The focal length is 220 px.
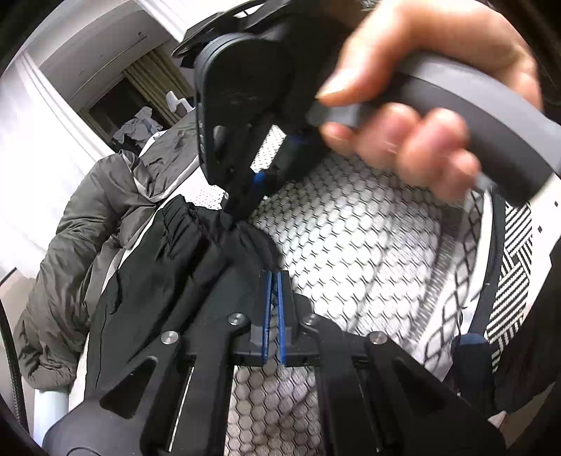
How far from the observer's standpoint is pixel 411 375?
0.153 ft

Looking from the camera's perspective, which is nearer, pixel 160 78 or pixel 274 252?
pixel 274 252

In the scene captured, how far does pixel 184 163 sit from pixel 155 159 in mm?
325

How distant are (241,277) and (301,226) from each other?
0.179ft

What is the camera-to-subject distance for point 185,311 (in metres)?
0.145

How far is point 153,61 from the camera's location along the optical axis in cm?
288.8

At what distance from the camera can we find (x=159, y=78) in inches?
122.24

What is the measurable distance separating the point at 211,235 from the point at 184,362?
12.0cm

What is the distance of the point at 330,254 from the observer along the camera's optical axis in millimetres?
124

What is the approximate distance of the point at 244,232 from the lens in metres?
0.165

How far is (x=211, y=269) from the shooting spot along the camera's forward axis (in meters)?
0.155

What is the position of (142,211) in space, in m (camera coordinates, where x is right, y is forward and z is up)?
(-0.456, 0.650, 0.037)

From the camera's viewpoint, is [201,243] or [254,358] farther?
[201,243]

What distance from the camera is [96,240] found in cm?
61.2

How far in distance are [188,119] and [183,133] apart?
0.481 ft

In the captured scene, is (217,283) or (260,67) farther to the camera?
(217,283)

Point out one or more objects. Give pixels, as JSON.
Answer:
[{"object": "black pants", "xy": [147, 298]}]

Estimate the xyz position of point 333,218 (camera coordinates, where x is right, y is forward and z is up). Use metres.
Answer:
(0.040, 0.136, 0.002)
